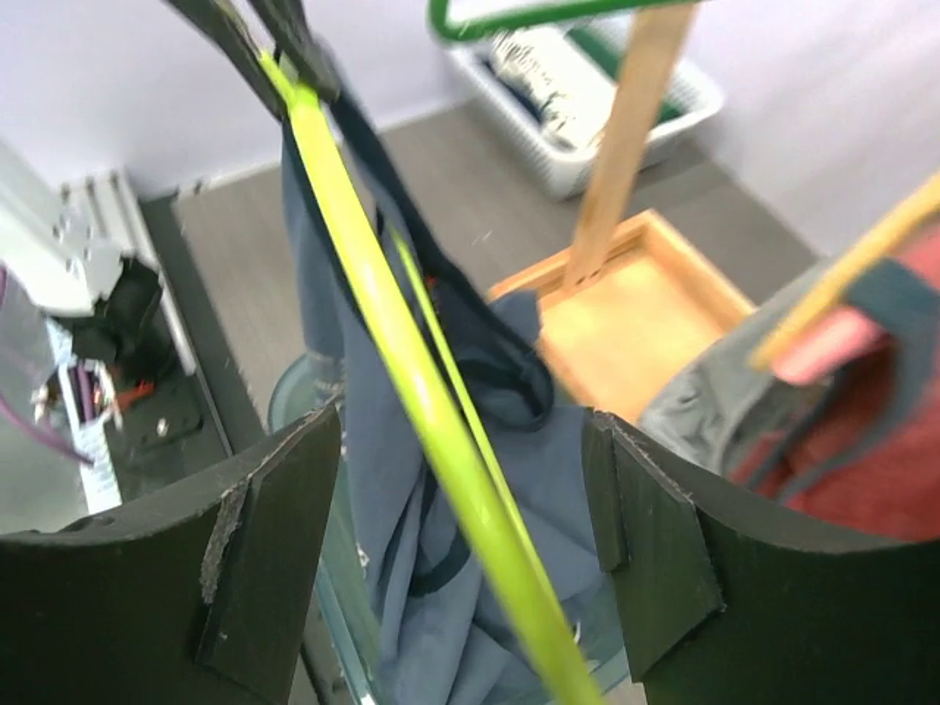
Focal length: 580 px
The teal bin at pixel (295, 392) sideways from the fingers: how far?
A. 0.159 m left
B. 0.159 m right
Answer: A. 0.159 m left
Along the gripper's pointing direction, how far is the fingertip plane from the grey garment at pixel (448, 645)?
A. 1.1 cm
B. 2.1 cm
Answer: B. 2.1 cm
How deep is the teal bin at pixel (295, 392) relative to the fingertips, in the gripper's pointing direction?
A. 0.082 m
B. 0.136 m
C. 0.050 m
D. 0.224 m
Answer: D. 0.224 m
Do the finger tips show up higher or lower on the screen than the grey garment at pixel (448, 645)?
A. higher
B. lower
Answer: A. higher
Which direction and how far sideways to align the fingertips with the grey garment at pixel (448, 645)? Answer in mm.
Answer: 14 mm left.
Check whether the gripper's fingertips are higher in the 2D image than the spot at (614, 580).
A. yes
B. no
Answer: A. yes
